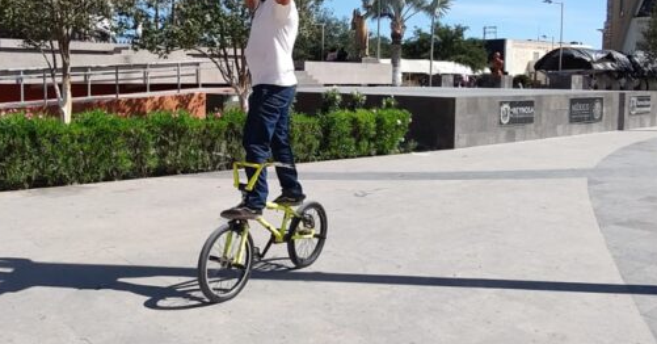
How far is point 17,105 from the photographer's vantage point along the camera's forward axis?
16.2 metres

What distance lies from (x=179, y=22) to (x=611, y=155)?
9.91 meters

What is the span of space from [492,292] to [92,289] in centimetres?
269

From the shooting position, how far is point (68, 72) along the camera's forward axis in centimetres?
1533

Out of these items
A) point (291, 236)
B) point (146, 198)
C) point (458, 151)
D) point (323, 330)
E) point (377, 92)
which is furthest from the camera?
point (377, 92)

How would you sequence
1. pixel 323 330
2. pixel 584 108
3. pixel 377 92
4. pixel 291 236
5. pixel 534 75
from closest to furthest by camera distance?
pixel 323 330 → pixel 291 236 → pixel 377 92 → pixel 584 108 → pixel 534 75

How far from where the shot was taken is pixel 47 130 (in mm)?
8174

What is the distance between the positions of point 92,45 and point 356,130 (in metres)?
19.6

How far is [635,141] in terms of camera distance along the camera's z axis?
17.4 metres

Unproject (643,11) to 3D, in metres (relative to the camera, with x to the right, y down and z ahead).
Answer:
(33.88, -17.44, 74.80)

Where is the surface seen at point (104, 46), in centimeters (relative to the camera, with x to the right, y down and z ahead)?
(-961, -535, 2806)

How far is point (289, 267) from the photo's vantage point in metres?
5.17

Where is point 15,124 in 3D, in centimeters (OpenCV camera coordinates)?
(-385, -58, 803)

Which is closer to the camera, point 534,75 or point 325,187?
point 325,187

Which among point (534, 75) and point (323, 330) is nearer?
point (323, 330)

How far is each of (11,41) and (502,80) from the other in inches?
902

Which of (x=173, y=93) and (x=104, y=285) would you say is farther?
(x=173, y=93)

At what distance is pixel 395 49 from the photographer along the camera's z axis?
37.8 meters

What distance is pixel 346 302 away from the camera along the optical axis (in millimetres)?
4424

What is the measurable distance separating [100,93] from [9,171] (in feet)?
45.9

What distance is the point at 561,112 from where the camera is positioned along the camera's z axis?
18.4 m

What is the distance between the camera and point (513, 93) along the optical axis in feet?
58.4

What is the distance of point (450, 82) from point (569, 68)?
11.8 m
